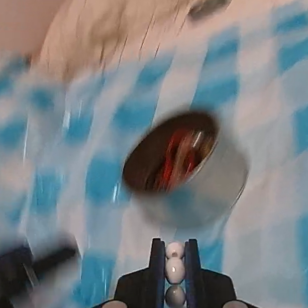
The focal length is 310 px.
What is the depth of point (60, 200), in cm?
34.0
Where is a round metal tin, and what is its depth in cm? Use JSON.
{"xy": [189, 183], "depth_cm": 20.5}
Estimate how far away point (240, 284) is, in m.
0.17
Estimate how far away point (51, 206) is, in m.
0.34
